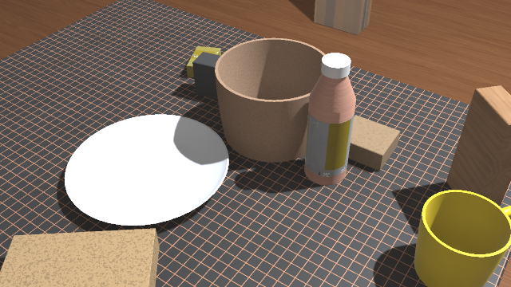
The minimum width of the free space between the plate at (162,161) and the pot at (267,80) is 1.0 centimeters.
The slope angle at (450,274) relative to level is 85 deg.
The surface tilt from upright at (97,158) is 68 deg.
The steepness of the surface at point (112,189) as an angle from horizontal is 0 deg.
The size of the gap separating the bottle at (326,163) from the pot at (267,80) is 0.5 centimeters.
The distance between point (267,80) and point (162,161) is 19.1 centimeters.
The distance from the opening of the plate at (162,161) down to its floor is 1.5 centimeters.
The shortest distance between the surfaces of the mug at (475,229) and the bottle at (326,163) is 11.8 centimeters.
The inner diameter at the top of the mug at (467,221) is 7.6 centimeters.
